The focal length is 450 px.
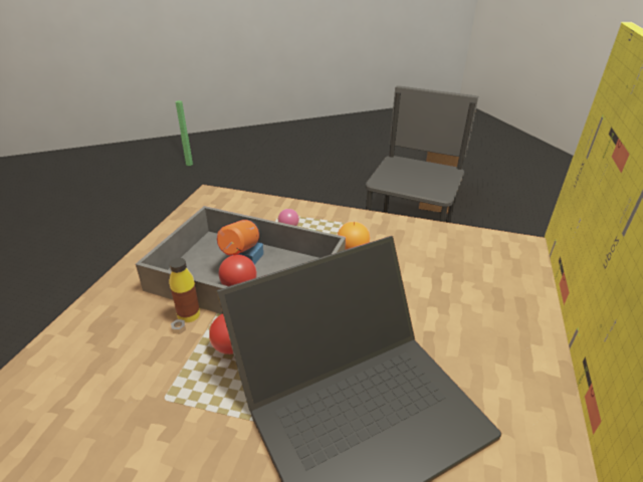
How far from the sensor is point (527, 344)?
86.9 centimetres

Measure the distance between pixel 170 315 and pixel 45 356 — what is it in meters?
0.229

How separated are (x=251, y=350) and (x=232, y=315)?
0.221ft

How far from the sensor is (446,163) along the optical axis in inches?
107.97

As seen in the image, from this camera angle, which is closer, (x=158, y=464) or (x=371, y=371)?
(x=158, y=464)

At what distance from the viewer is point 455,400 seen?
0.750m

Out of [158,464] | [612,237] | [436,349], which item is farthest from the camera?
[436,349]

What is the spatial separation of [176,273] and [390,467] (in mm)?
500

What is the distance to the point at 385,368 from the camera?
80.3 cm

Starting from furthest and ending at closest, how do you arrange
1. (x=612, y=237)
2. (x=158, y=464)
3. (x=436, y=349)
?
(x=436, y=349)
(x=612, y=237)
(x=158, y=464)

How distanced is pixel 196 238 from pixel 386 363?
1.904 ft

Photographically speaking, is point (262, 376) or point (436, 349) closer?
point (262, 376)

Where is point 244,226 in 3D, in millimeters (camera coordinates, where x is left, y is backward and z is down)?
(170, -993, -32)

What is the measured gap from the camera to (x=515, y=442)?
0.703 metres

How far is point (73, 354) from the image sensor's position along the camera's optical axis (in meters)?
0.836

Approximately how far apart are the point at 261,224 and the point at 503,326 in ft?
1.931

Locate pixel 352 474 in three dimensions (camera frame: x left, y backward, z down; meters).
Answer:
(-0.044, -0.646, 0.337)

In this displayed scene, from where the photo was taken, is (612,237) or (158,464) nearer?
(158,464)

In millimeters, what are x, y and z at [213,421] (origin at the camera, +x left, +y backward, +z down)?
(175, -727, 293)

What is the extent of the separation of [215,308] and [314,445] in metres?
0.364

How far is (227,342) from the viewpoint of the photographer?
79.9cm

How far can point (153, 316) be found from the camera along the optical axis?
921 mm

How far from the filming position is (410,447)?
68.0cm
